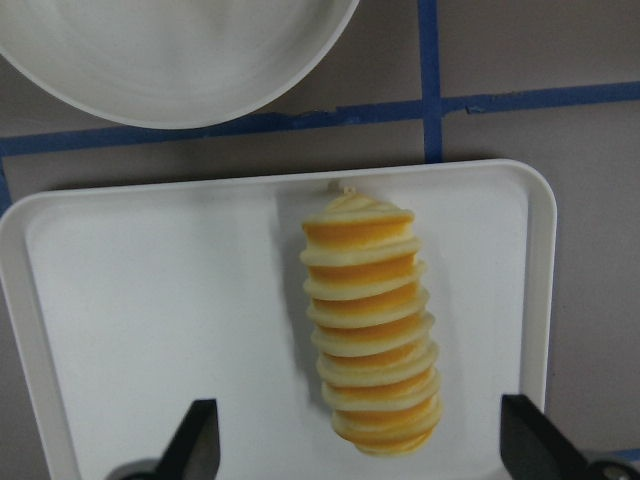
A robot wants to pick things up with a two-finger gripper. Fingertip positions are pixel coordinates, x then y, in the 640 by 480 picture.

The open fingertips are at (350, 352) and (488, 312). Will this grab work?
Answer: No

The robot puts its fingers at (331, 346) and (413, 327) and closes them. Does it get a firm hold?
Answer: No

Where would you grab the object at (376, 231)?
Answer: [[290, 333], [448, 304]]

